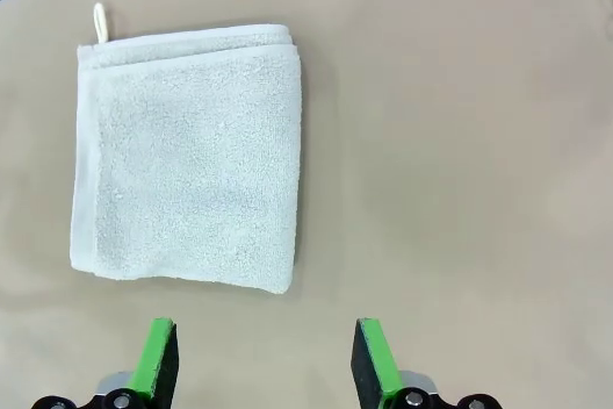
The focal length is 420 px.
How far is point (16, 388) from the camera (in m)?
0.441
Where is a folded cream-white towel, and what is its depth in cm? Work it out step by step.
Pixel: (186, 157)
Endpoints: (176, 277), (195, 30)
Span in pixels = sqrt((195 - 176)^2 + (277 - 30)^2) = 248 px
True span: about 19.3 cm
Distance = focal length * true span / span in pixels = 420 * 19.3 / 248 = 32.7 cm
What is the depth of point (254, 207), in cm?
31.4
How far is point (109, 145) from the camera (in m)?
0.328
